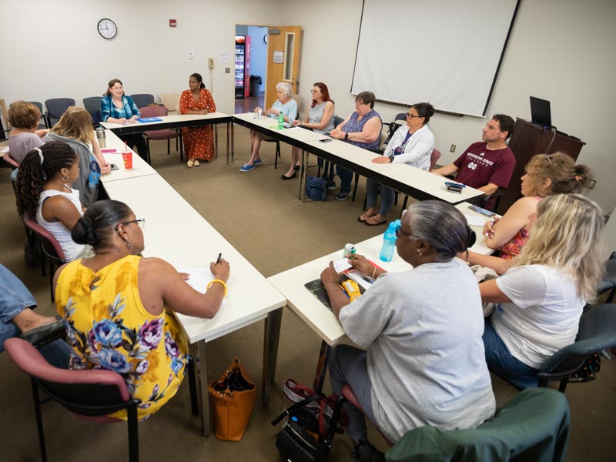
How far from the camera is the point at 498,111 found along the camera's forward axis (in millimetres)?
4961

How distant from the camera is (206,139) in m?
5.26

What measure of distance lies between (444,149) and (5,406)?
5921mm

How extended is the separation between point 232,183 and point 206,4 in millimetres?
4454

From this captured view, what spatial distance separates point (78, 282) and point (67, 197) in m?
1.10

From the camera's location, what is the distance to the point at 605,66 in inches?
158

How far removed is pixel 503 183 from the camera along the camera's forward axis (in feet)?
10.1

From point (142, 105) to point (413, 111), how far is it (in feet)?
17.7

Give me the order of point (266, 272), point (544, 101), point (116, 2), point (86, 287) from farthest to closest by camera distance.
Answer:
point (116, 2), point (544, 101), point (266, 272), point (86, 287)

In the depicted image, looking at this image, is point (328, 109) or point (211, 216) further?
point (328, 109)

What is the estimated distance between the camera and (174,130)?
5.50 meters

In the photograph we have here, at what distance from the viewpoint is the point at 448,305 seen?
107 cm

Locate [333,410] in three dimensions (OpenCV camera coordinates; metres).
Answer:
(0.11, 0.76, 1.47)

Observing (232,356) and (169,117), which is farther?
(169,117)

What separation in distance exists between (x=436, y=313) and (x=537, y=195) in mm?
1427

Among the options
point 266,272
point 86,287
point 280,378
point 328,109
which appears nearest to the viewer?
point 86,287

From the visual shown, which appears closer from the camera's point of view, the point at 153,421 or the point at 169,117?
the point at 153,421

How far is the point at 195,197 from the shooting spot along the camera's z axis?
4.25m

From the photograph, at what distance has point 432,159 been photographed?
3.85 meters

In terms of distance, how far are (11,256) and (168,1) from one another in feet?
18.6

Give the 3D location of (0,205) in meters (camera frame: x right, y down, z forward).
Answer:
(-3.32, -0.28, 3.72)

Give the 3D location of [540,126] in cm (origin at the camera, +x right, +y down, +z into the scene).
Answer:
(254, -114, 378)

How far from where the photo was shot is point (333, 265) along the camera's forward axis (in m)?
1.68
